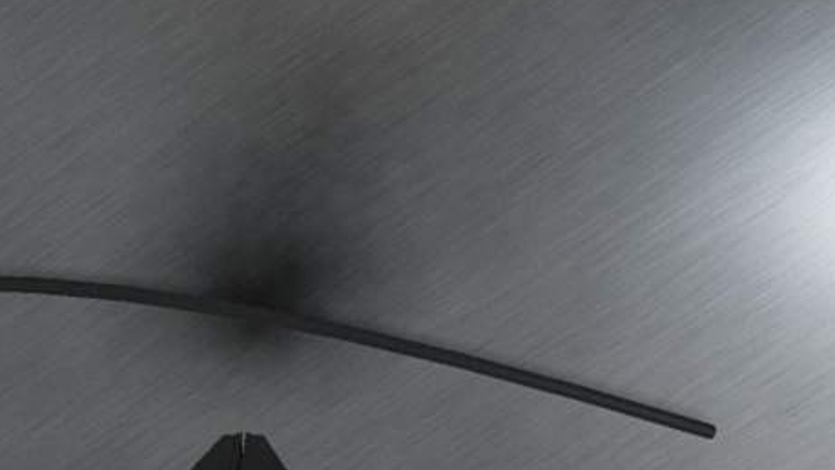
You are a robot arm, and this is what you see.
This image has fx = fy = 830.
> Is the spot at pixel (580, 8) at a distance of less than 21 cm from the tips of the gripper fingers? (Y/N)
Y
> Quick sanity check: is the spot at pixel (834, 4) closer than 9 cm to the end effector tips? (Y/N)
N
